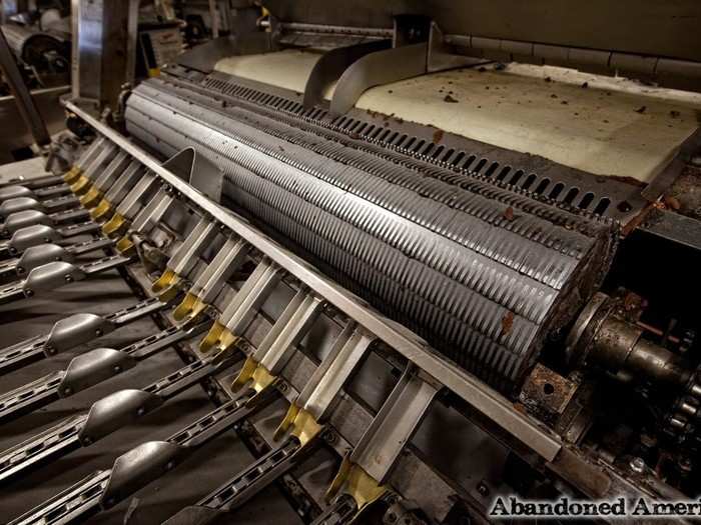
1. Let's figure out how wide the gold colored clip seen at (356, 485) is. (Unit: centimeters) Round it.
approximately 6 centimeters
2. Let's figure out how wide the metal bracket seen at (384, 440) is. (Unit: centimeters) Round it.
approximately 5 centimeters
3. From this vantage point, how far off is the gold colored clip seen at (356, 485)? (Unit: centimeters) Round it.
approximately 63 centimeters
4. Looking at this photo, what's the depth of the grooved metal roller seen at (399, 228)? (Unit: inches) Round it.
approximately 31 inches
